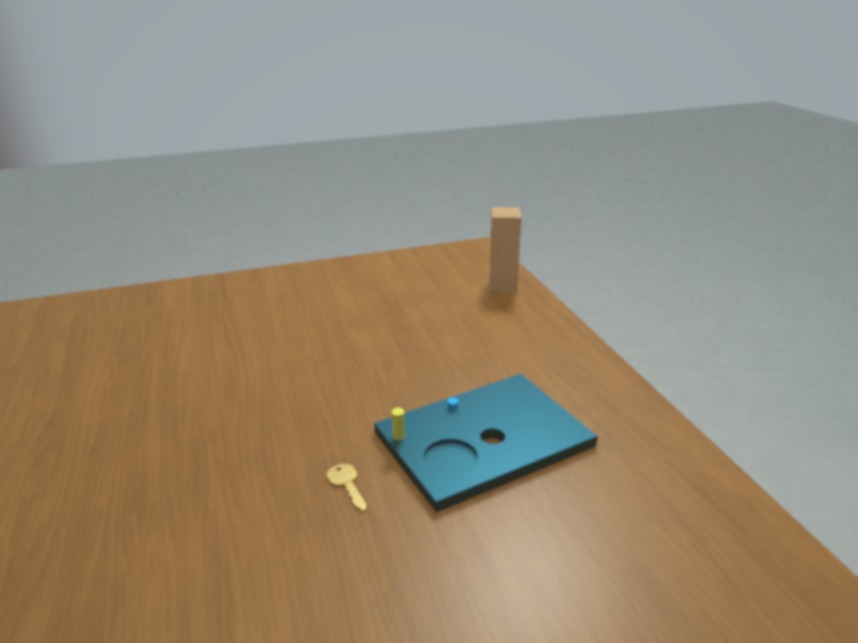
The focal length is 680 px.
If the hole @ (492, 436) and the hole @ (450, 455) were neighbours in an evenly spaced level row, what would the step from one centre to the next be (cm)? 4 centimeters
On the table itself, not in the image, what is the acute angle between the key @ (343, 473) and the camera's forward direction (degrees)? 28 degrees
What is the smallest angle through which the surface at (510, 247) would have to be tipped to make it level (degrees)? 90 degrees
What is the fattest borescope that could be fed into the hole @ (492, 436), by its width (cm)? 2 centimeters
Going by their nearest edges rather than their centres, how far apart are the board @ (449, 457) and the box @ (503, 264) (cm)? 18 centimeters
